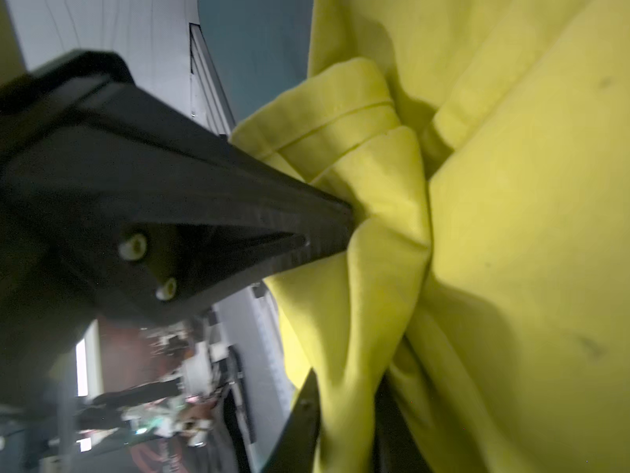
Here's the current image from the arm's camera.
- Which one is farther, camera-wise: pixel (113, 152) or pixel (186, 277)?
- Looks like pixel (186, 277).
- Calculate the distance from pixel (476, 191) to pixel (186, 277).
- Roughly 0.092 metres.
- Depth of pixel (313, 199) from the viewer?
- I'd say 0.082 metres.
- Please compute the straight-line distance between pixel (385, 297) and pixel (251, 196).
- Roughly 0.049 metres in a straight line.
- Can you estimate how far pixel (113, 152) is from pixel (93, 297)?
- 0.047 metres or so.
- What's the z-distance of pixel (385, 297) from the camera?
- The camera is 0.080 metres from pixel (385, 297).
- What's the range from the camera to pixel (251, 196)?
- Looks like 0.076 metres.
